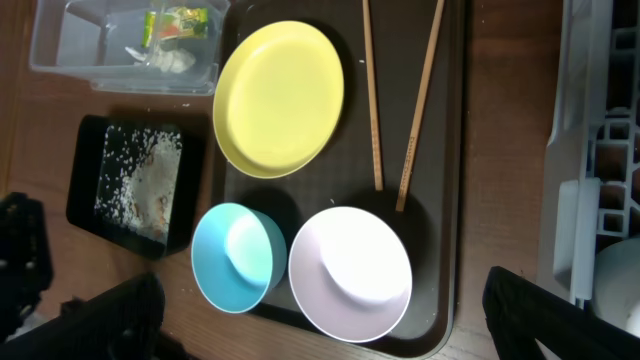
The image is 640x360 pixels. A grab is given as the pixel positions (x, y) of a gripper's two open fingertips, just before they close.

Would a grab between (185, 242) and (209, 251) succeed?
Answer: No

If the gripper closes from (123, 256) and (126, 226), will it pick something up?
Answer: Yes

